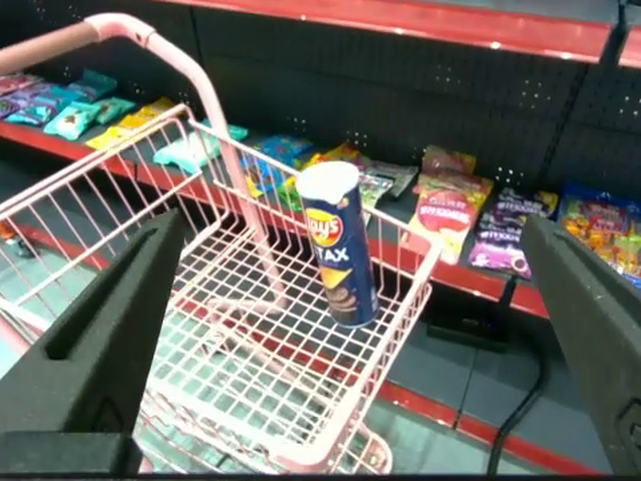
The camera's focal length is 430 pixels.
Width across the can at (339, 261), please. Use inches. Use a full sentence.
The width across the can at (339, 261) works out to 2.3 inches.
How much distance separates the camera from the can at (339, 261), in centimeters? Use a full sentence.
The can at (339, 261) sits 47.9 centimeters from the camera.
